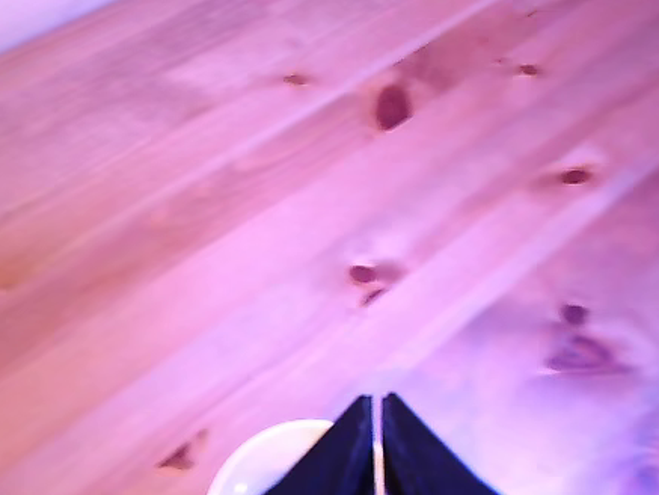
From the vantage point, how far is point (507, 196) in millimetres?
449

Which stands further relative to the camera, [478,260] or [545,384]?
[478,260]

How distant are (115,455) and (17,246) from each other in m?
0.15

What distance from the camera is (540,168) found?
462 mm

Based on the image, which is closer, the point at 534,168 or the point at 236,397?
the point at 236,397

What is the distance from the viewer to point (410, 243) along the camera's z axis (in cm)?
42.8

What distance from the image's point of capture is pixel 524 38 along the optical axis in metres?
0.53

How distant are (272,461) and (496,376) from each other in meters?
0.15

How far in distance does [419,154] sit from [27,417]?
28.8 centimetres

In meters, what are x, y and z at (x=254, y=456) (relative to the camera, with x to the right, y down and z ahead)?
(-0.032, 0.088, 0.286)

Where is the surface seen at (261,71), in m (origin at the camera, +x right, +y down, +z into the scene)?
(-0.049, -0.129, 0.504)

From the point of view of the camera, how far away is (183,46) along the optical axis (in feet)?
1.69

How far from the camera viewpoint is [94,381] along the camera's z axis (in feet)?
1.24

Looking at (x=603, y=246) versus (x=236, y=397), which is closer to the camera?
(x=236, y=397)

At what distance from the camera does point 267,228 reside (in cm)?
43.2

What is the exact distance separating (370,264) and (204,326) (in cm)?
10.7

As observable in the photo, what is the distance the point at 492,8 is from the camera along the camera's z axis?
1.791 feet

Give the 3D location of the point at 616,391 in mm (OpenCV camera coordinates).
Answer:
(162, 81, 379)

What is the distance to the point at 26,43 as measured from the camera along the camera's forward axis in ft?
1.68

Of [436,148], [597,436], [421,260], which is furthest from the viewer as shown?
[436,148]

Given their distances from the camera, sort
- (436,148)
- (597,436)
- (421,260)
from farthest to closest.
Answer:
1. (436,148)
2. (421,260)
3. (597,436)

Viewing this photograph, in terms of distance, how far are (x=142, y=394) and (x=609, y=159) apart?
341 mm

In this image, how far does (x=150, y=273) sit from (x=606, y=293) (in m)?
0.28
